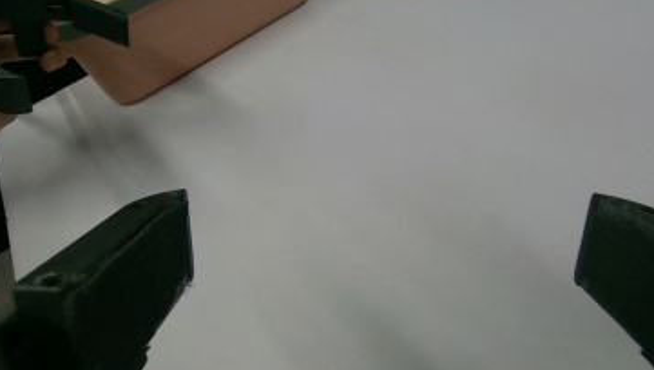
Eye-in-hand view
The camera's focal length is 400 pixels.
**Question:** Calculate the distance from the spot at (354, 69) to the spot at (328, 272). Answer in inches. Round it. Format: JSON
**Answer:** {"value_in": 7}

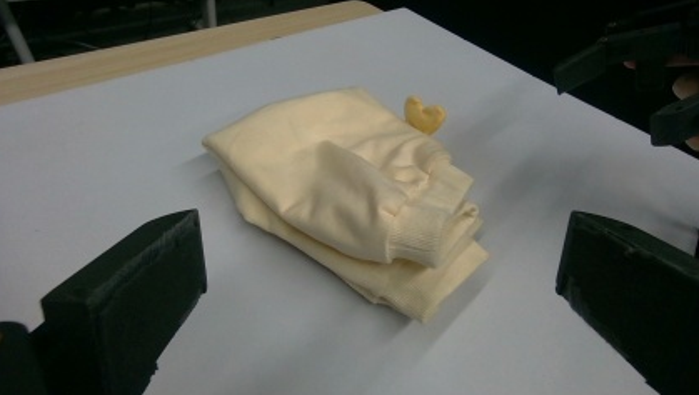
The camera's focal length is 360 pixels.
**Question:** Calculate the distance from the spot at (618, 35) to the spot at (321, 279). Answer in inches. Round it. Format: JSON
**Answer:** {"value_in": 11}

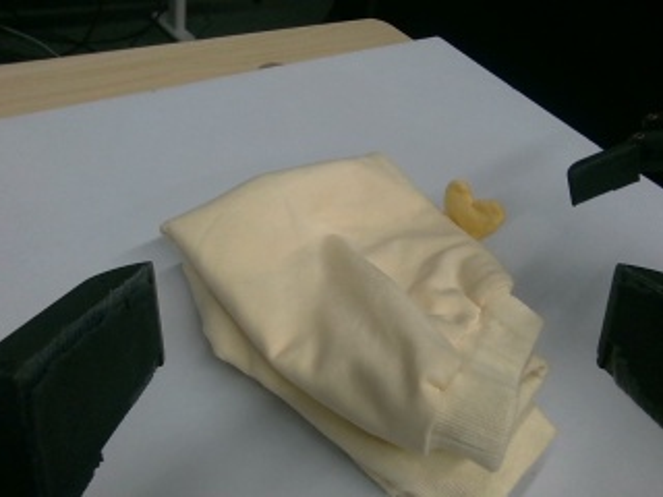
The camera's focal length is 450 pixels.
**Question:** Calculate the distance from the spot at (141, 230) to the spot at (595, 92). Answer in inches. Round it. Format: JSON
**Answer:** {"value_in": 39}

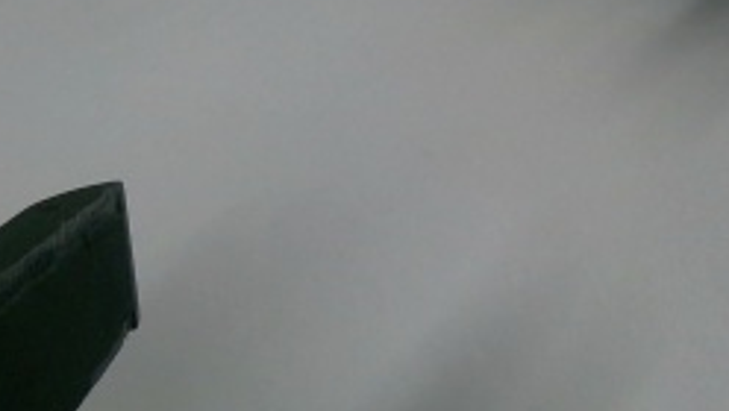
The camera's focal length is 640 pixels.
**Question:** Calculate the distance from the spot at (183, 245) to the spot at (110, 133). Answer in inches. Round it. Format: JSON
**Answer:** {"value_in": 2}

